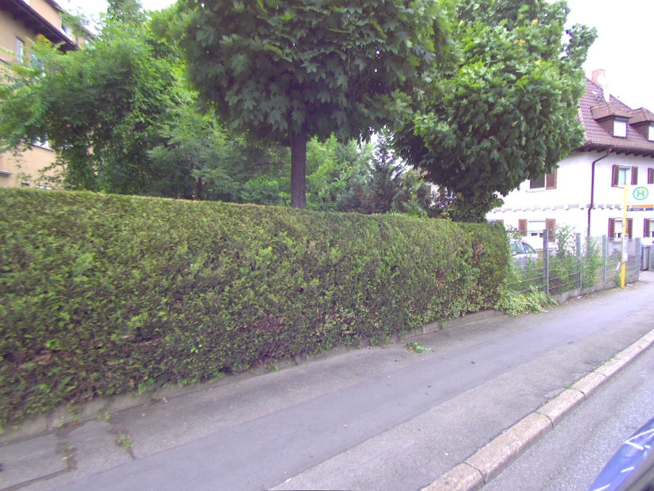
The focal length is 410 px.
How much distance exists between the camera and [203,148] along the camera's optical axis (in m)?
8.07

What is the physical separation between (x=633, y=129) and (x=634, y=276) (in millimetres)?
13984

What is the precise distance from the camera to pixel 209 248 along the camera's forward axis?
337 centimetres

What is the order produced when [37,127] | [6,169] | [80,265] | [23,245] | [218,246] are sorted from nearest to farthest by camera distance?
[23,245], [80,265], [218,246], [37,127], [6,169]

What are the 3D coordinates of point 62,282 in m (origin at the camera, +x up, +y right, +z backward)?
(-0.24, -1.76, -2.64)

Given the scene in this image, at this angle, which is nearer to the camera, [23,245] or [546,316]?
[23,245]

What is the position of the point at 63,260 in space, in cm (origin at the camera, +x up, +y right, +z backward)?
(-10, -176, -264)

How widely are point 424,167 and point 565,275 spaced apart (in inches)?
193

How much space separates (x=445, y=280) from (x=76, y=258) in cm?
481

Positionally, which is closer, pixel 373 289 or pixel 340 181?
pixel 373 289

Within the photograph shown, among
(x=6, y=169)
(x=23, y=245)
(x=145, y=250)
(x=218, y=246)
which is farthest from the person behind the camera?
(x=6, y=169)

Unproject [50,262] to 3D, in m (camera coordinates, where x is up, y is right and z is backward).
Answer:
(-0.11, -1.82, -2.61)

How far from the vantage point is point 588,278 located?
11463mm

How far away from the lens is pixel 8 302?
8.04ft

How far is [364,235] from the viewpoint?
15.6 feet

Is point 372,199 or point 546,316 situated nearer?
point 546,316

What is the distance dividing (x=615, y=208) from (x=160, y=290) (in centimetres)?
2706

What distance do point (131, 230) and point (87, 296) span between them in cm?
54

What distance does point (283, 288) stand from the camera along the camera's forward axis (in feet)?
12.9

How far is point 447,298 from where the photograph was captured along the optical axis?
6.16 metres

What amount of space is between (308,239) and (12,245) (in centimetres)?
245

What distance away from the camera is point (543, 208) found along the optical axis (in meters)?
25.1

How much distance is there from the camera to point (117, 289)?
9.48 ft
